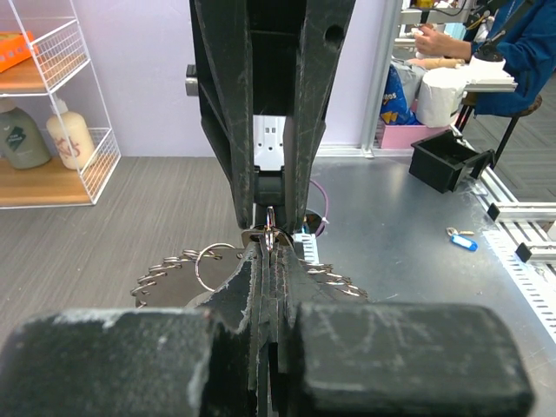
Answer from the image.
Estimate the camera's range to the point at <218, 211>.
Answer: ~28.2 inches
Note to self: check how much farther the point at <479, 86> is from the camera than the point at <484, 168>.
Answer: ~16.7 inches
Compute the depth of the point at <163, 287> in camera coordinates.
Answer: ~6.9 inches
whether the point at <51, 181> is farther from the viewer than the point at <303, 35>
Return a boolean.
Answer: true
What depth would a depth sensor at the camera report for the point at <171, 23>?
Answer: ~27.6 inches
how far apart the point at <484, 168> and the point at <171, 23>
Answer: ~29.0 inches
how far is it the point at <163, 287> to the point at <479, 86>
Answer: ~52.4 inches
